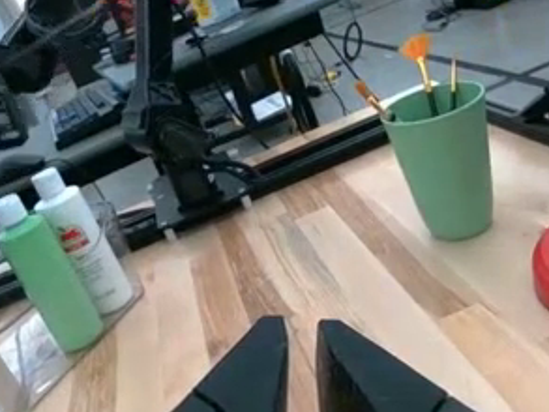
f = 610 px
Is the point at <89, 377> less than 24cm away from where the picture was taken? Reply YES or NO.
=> NO
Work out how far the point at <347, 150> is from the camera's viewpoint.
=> 82.3cm
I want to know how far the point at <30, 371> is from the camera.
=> 59.8cm
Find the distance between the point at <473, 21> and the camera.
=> 452.9cm
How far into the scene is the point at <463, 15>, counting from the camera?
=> 480.4cm
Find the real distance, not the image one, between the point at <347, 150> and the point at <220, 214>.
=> 19.0cm
